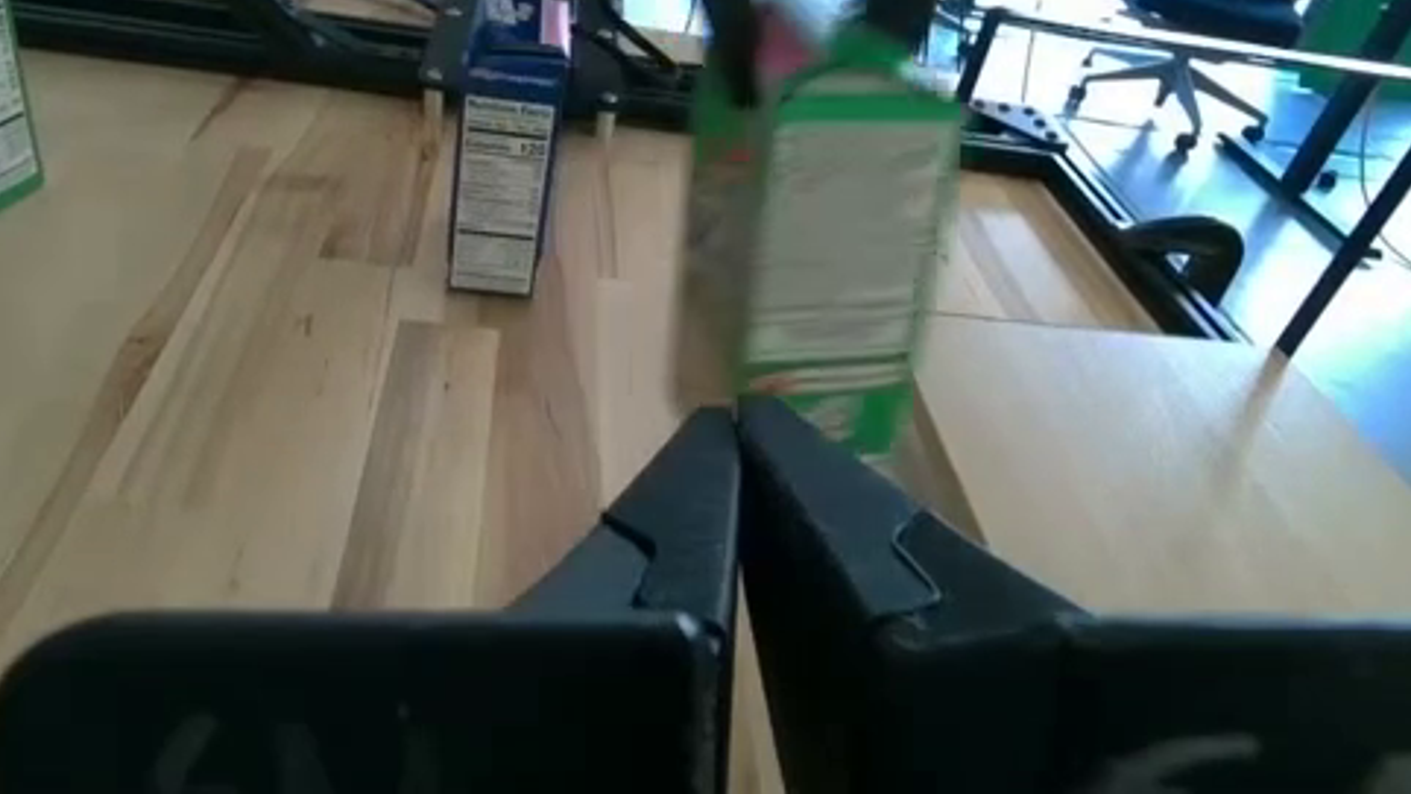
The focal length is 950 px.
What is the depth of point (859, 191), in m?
0.220
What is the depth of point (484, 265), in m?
0.430
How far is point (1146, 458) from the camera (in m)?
0.359
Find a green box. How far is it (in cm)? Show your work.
Location: (824, 168)
Edges: (688, 199), (937, 252)
Size in the image = sqrt((937 - 688)^2 + (252 - 199)^2) = 255 px
Real size ≈ 6.3 cm
Distance from the camera = focal length * real size / size in the image = 950 * 6.3 / 255 = 23.5 cm
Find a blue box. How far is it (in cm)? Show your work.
Location: (519, 65)
Edges: (459, 134), (552, 147)
Size in the image = sqrt((552 - 459)^2 + (147 - 134)^2) = 94 px
Real size ≈ 3.8 cm
Distance from the camera = focal length * real size / size in the image = 950 * 3.8 / 94 = 38.4 cm
